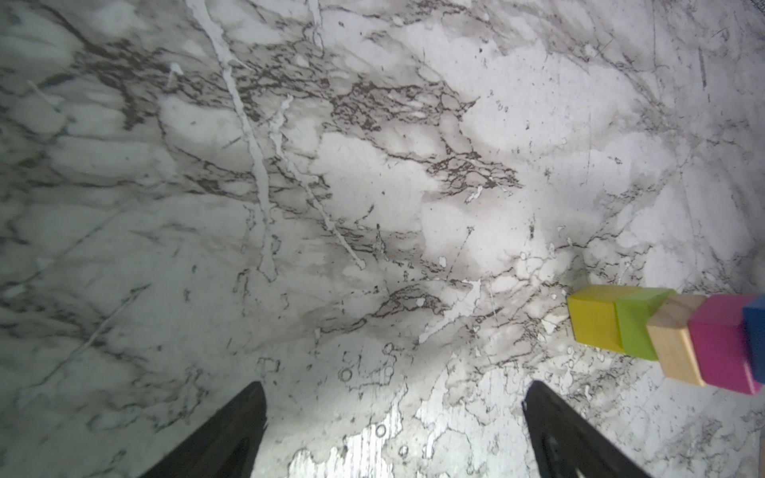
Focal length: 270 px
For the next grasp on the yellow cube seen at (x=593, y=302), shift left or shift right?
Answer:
Right, that's it.
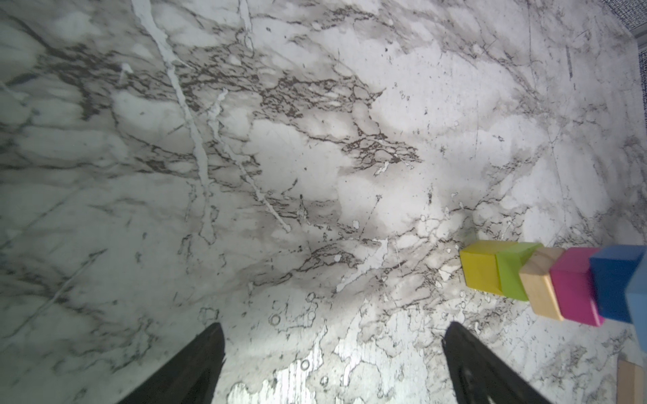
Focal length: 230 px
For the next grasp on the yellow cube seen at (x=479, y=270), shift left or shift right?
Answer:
Right, that's it.
